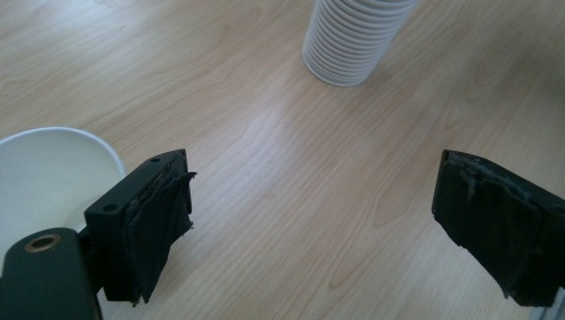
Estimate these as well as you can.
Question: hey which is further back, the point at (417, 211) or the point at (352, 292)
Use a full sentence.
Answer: Out of the point at (417, 211) and the point at (352, 292), the one further from the camera is the point at (417, 211).

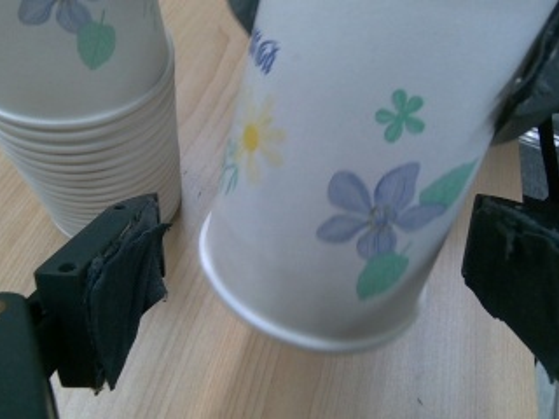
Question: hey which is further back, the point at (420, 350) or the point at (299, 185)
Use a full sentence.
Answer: Out of the point at (420, 350) and the point at (299, 185), the one further from the camera is the point at (420, 350).

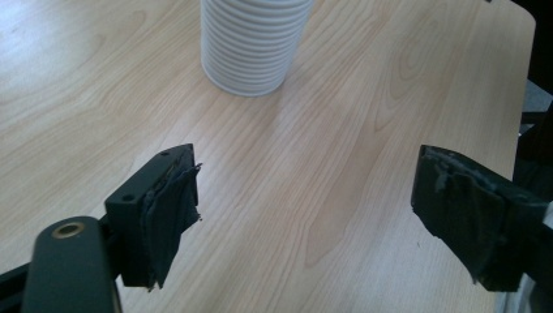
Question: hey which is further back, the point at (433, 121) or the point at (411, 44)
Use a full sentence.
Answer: Out of the point at (433, 121) and the point at (411, 44), the one further from the camera is the point at (411, 44).

